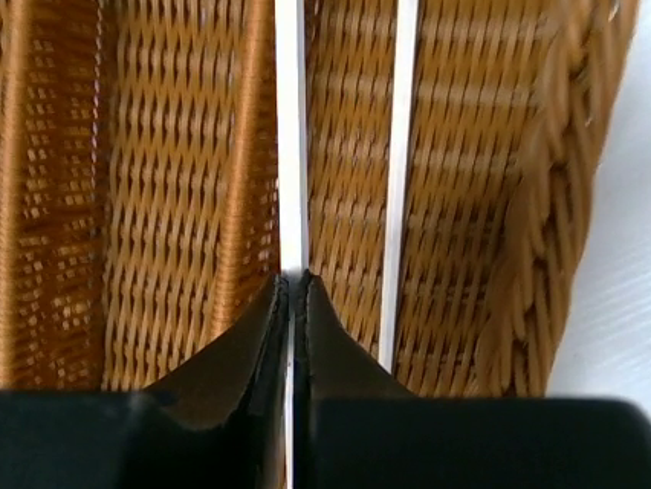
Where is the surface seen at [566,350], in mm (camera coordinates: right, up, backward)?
(95, -42, -239)

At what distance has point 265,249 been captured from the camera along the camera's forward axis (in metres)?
0.219

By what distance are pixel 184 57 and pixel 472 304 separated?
0.151 m

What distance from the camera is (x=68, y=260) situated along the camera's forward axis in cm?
25.1

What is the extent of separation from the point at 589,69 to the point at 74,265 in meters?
0.209

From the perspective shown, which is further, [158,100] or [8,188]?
[158,100]

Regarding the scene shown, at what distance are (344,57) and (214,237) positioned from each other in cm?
9.2

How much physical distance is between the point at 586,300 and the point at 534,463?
220 millimetres

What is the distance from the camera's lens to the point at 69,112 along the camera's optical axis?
9.06 inches

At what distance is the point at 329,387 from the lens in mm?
81

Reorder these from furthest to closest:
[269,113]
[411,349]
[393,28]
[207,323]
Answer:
[207,323] → [411,349] → [393,28] → [269,113]

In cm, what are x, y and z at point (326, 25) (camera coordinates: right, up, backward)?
(0.0, 8.3, -22.3)

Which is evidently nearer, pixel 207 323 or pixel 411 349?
pixel 411 349

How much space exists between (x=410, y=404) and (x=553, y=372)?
9.02 inches

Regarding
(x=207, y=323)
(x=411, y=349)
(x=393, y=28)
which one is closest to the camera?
(x=393, y=28)

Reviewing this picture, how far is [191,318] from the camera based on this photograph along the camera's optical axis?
10.62 inches

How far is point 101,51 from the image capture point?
238 mm

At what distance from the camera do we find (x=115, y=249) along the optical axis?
0.268 m

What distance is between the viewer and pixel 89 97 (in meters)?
0.239

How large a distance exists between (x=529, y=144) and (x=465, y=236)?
0.045 metres

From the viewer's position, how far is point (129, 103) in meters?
0.249

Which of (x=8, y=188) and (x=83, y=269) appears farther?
(x=83, y=269)

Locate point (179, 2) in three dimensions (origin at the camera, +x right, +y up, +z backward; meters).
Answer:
(-0.058, 0.096, -0.233)
